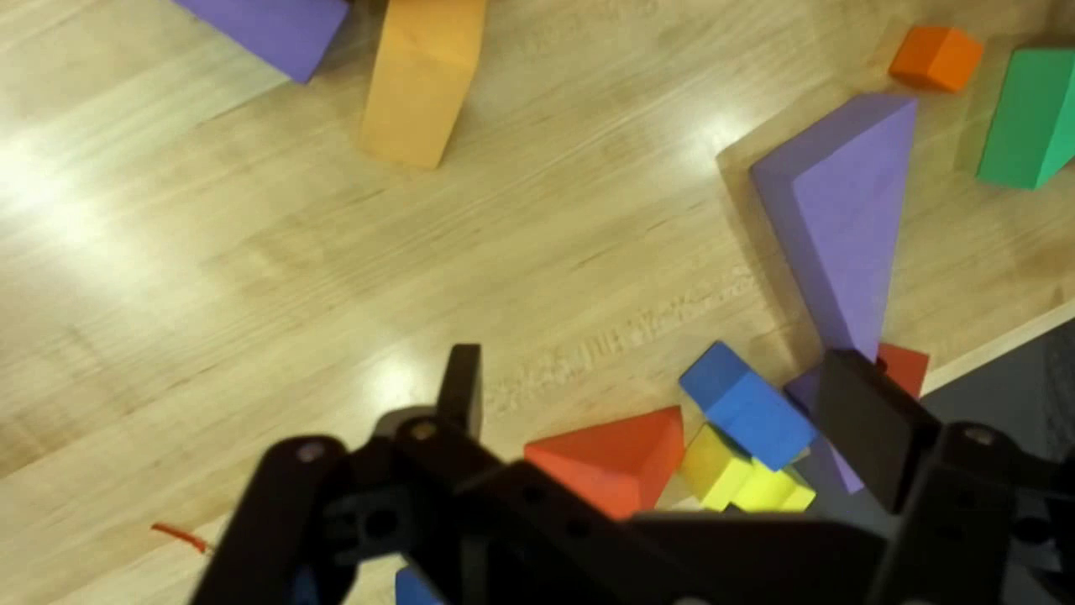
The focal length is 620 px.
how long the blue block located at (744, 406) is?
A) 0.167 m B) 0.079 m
B)

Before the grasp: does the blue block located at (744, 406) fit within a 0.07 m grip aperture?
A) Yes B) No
A)

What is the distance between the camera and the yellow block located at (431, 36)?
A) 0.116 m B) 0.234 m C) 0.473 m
B)

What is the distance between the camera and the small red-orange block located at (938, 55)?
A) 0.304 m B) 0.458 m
A)

